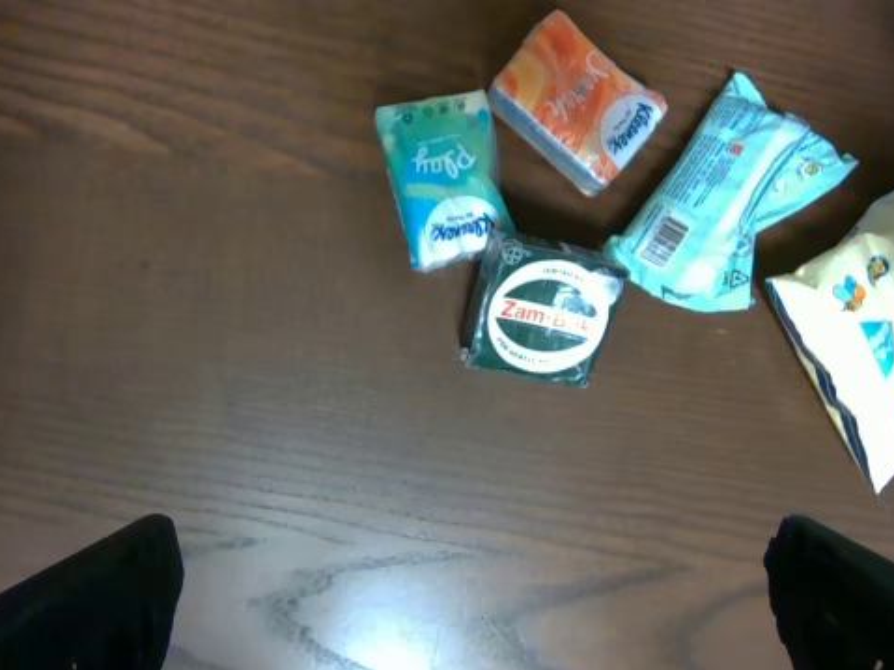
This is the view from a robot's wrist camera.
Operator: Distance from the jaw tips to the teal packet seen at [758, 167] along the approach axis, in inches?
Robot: Roughly 8.9in.
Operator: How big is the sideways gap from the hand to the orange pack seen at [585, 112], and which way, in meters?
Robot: 0.053m right.
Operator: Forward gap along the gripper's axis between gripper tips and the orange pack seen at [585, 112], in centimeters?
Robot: Roughly 23.0cm.
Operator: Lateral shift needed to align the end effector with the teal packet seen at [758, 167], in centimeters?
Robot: 13.8cm right.
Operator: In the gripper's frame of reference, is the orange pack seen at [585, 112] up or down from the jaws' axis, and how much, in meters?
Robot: 0.042m up.
